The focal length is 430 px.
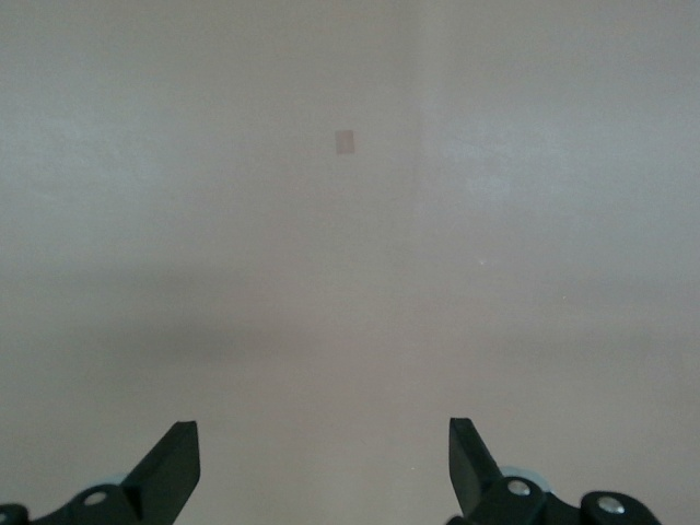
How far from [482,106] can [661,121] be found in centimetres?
24.3

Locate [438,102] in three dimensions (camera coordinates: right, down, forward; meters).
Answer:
(0.110, -0.214, 0.548)

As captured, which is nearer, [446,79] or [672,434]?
[446,79]

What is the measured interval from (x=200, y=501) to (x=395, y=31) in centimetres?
70.5

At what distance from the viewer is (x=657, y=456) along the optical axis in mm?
631

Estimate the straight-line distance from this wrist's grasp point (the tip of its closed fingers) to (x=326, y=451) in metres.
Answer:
0.49

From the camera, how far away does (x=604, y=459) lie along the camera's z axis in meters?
0.63

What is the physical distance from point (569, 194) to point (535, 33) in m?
0.21

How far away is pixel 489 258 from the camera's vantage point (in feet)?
1.90

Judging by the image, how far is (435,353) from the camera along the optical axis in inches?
23.48

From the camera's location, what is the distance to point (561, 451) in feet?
2.05

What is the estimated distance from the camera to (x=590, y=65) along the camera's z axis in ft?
1.80

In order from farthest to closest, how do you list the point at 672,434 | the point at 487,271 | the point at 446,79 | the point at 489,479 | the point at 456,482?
the point at 672,434, the point at 487,271, the point at 446,79, the point at 456,482, the point at 489,479

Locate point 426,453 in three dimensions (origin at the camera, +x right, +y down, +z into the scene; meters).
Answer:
(0.106, 0.272, 0.617)

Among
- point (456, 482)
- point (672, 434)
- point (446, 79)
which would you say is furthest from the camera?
point (672, 434)

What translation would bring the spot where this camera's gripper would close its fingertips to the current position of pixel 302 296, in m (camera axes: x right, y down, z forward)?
(-0.059, -0.022, 0.414)

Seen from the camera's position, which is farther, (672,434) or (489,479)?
(672,434)

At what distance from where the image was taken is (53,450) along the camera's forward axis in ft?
1.96

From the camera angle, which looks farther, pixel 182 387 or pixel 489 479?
pixel 182 387

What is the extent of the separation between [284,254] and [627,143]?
0.48 metres

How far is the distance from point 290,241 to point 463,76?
311 millimetres

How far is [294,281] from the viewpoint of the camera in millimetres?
575

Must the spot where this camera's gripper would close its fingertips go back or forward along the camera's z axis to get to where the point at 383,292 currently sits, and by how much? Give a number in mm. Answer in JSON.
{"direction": "forward", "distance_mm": 417}

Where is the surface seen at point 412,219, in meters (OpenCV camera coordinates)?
(0.080, -0.064, 0.569)

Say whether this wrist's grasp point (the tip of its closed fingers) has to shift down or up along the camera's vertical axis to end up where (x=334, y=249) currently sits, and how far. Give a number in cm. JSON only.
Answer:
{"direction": "up", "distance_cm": 8.5}

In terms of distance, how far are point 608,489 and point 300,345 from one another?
1.694ft

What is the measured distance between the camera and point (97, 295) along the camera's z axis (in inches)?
22.36
